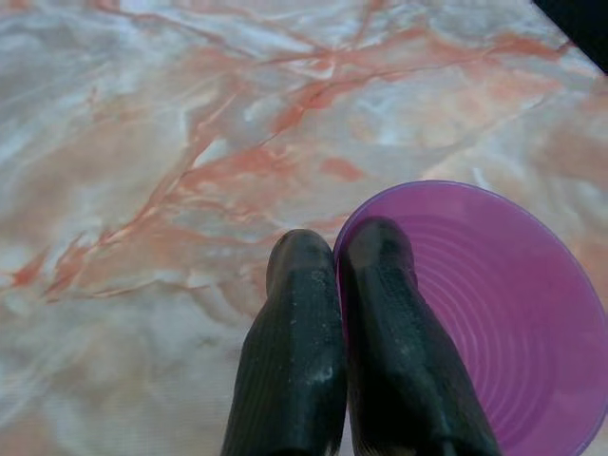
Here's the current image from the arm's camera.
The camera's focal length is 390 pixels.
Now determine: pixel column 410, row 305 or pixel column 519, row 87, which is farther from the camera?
Pixel column 519, row 87

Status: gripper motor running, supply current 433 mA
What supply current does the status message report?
The reported supply current is 433 mA.

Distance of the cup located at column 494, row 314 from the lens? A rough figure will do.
12 centimetres

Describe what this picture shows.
A dark two-fingered gripper is reaching down at the rim of a round, ridged container, over a marbled surface with reddish veins.

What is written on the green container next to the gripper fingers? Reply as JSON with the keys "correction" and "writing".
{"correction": "The container is purple-pink, not green.", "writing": "none visible"}

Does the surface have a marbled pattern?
Yes, the surface has a marbled pattern.

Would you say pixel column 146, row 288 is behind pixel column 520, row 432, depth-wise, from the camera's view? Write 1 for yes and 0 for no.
1

